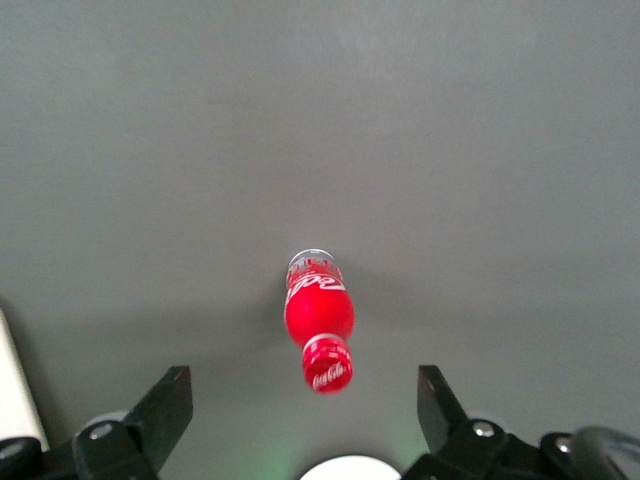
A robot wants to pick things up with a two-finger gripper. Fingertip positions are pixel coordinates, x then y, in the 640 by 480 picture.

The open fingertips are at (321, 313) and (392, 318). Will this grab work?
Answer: No

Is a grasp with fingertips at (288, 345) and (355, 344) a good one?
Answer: Yes

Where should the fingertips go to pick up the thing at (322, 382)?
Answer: [[287, 337], [358, 343]]

